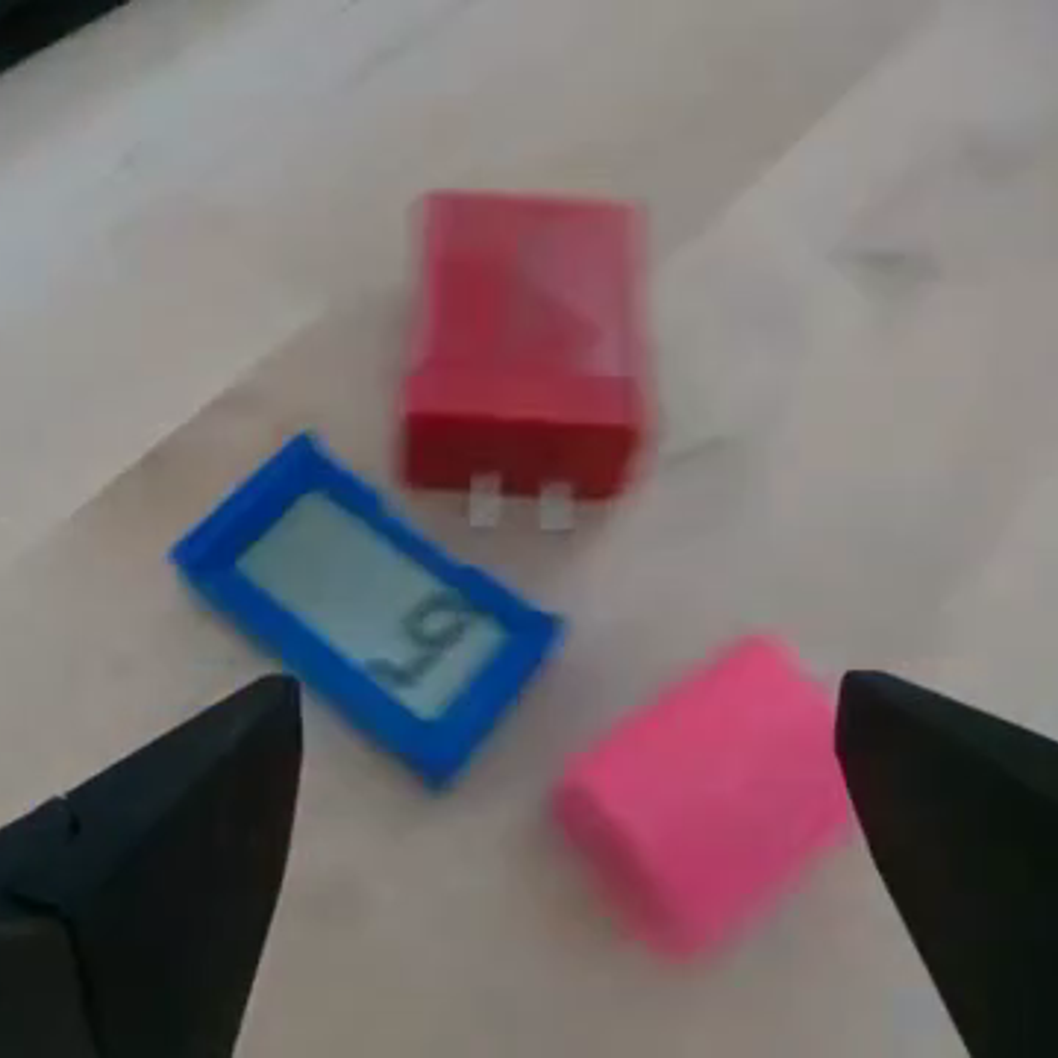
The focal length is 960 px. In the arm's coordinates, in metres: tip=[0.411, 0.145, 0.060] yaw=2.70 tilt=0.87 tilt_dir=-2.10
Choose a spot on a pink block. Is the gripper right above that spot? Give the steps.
Pink block: pixel (709, 792)
Where the gripper would land: (500, 827)
Error right in the image ≈ 0.026 m
Error up in the image ≈ -0.002 m
Image right, in the arm's axes = (cos(yaw), sin(yaw)) = (cos(2.70), sin(2.70)) = (-0.904, 0.427)
Image up, in the arm's axes = (-sin(yaw), cos(yaw)) = (-0.427, -0.904)
Move = error right × image right + error up × image up = 0.026 × (-0.904, 0.427) + (-0.002) × (-0.427, -0.904) = (-0.023, 0.013) m
Target = tip + move = (0.411, 0.145) + (-0.023, 0.013) = (0.388, 0.158) m
Length of the move = √((-0.023)² + 0.013²) = 0.026 m
Lined up (within 0.02 m)? 0.026 ≥ 0.02, so no
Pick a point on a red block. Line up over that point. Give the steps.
Red block: pixel (530, 336)
Where the gripper would land: (500, 827)
Error right in the image ≈ 0.003 m
Error up in the image ≈ 0.082 m
Image right, in the arm's axes = (cos(yaw), sin(yaw)) = (cos(2.70), sin(2.70)) = (-0.904, 0.427)
Image up, in the arm's axes = (-sin(yaw), cos(yaw)) = (-0.427, -0.904)
Move = error right × image right + error up × image up = 0.003 × (-0.904, 0.427) + 0.082 × (-0.427, -0.904) = (-0.038, -0.073) m
Target = tip + move = (0.411, 0.145) + (-0.038, -0.073) = (0.373, 0.072) m
Length of the move = √((-0.038)² + (-0.073)²) = 0.082 m
Already lined up (within 0.02 m)? 0.082 ≥ 0.02, so no
